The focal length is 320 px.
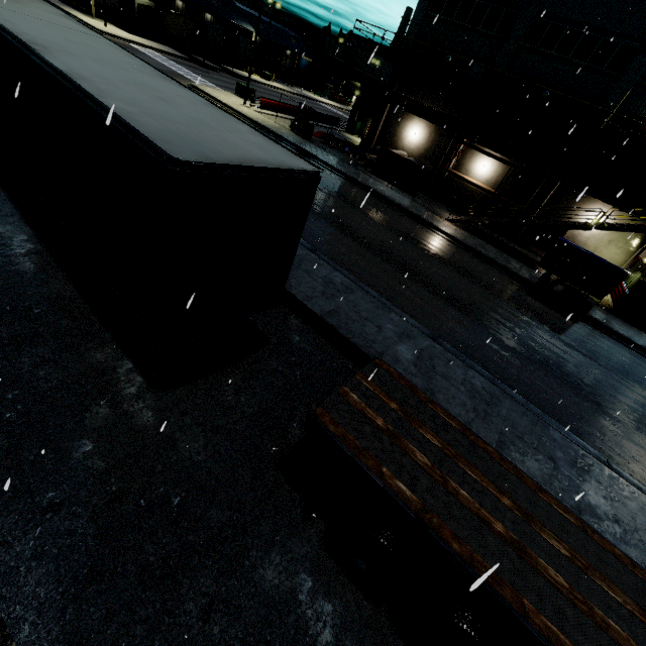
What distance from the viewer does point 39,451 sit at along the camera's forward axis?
4414mm

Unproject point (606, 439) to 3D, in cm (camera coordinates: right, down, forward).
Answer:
(803, 331, 916)

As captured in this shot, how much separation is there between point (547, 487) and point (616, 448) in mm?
4221

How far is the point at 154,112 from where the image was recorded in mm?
4699

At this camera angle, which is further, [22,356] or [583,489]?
[583,489]

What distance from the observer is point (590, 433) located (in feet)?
30.0

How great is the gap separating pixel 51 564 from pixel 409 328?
8535 mm

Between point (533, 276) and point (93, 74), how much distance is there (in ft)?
68.4

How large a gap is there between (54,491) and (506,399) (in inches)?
369

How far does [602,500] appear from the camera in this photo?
692 cm

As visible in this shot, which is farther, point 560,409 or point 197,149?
point 560,409

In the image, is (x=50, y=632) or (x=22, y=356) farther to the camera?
(x=22, y=356)

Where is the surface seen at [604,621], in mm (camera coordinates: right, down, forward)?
(3291, 3492, 3781)

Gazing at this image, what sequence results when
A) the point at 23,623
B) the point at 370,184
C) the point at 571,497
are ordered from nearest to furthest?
the point at 23,623 → the point at 571,497 → the point at 370,184

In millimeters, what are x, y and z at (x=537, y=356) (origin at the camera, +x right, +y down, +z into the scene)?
(7720, 1217, 11625)

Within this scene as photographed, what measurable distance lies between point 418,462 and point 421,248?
1358cm

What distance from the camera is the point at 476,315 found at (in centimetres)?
1254

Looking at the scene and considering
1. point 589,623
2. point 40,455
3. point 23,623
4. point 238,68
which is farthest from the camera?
point 238,68

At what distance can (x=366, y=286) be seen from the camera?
10.6 meters

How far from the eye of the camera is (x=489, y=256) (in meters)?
18.5

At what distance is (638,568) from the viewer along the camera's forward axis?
4500 mm

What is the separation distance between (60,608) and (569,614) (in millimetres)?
5575

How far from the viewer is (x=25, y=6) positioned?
786 centimetres
